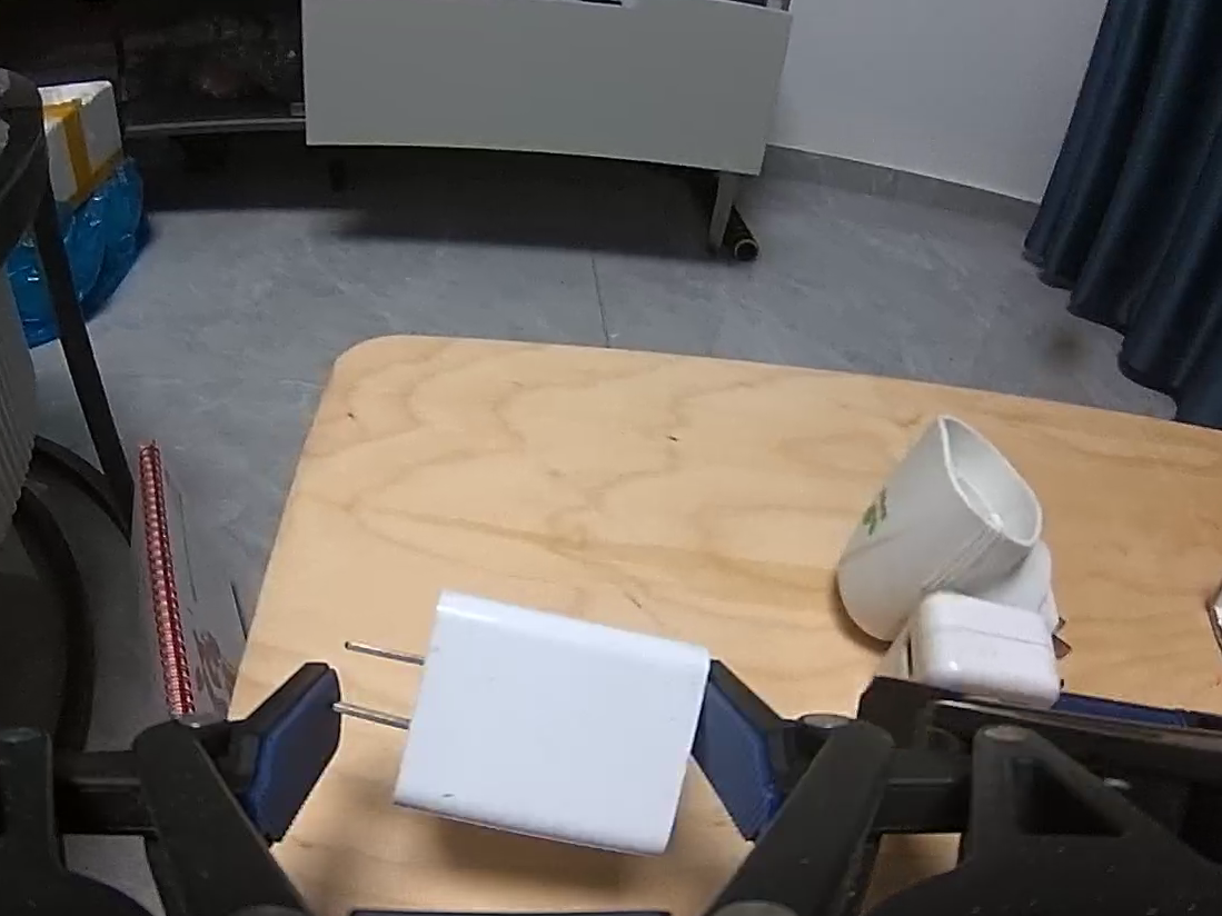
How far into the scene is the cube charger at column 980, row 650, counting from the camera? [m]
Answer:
The depth is 0.176 m.
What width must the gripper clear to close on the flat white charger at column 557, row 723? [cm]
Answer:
Probably around 4.8 cm.
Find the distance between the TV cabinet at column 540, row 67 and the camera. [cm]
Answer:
Depth: 91.4 cm.
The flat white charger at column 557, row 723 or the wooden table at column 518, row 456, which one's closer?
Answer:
the flat white charger
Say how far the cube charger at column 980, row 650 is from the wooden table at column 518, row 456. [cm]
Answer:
15.8 cm or so.
